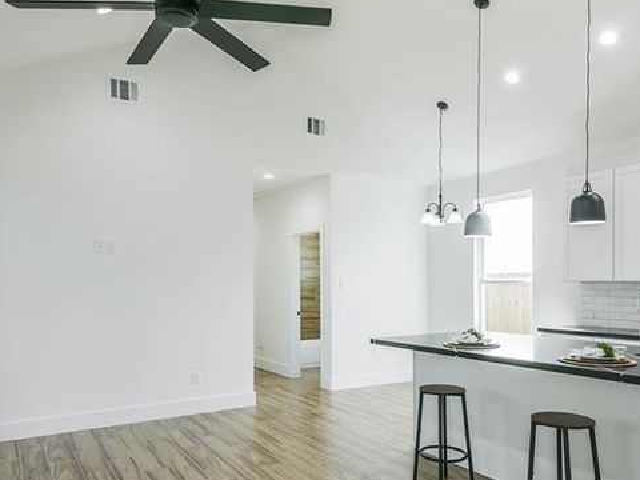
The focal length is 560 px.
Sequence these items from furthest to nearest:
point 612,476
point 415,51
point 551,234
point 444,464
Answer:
point 551,234 → point 415,51 → point 444,464 → point 612,476

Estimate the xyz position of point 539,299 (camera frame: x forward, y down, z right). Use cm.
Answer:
(627, 69, 250)

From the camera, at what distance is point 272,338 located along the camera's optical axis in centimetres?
838

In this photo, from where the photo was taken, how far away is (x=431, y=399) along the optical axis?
168 inches

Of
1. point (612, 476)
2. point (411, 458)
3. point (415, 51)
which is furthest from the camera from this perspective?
point (415, 51)

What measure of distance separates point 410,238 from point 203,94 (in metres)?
3.39

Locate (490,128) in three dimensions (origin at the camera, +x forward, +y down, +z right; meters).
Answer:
(6.16, -1.20, 1.86)

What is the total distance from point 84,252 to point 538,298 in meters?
4.82

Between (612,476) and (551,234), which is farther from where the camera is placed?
(551,234)

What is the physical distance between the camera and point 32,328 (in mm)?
5112

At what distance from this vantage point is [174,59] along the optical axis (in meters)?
5.78

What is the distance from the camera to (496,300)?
695 centimetres

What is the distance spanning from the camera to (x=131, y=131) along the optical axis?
5686mm

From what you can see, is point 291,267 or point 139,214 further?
point 291,267

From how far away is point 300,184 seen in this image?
787cm

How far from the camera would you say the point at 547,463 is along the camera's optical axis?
3333mm

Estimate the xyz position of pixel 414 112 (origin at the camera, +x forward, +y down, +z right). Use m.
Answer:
(6.32, -1.40, 1.05)

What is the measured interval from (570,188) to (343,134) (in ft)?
8.52

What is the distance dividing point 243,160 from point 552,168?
3.43 m

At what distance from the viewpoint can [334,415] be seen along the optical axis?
5.68 meters

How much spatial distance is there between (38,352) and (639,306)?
5.69 meters

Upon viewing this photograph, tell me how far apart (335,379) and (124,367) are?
2615 mm
